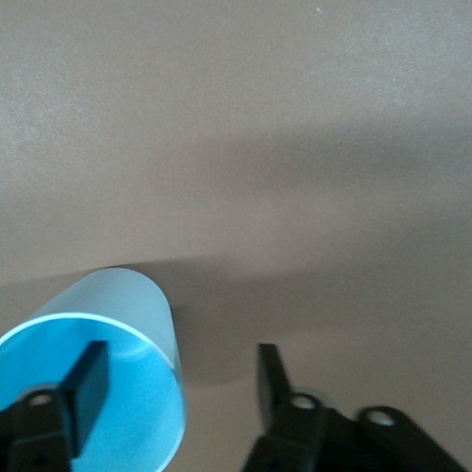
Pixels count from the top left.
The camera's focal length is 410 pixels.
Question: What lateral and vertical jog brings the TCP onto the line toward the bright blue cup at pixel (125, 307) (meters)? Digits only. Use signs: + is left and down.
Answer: 0.022, -0.029

